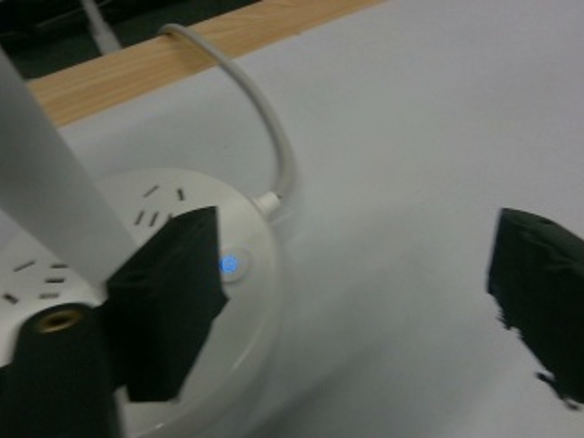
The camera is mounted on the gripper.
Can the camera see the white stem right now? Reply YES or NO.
YES
